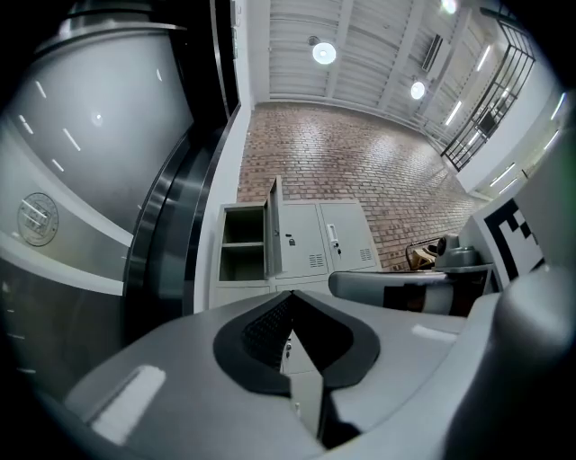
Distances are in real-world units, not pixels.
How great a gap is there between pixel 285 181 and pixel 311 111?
2.306m

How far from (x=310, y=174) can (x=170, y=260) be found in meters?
1.502

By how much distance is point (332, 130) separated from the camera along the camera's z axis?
2.049 metres

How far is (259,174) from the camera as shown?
1455 millimetres

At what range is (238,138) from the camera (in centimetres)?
136.1

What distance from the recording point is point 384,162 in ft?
5.893

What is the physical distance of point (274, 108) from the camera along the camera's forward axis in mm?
2367

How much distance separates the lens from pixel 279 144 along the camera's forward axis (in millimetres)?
1738

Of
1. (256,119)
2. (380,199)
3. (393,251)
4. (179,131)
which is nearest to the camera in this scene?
(179,131)

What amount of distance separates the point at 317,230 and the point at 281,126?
216.8 cm

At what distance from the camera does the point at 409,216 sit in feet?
4.513

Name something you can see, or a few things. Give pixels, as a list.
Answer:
- open door (273, 229)

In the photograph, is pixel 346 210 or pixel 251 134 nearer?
pixel 346 210

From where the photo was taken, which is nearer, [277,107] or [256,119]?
[256,119]

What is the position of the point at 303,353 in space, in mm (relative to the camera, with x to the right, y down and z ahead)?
(67, 555, 475)

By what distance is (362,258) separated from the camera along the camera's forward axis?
686 millimetres

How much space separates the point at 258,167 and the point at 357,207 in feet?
3.940

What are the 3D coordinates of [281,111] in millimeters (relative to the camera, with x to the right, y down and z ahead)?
(-153, -2403, 2277)
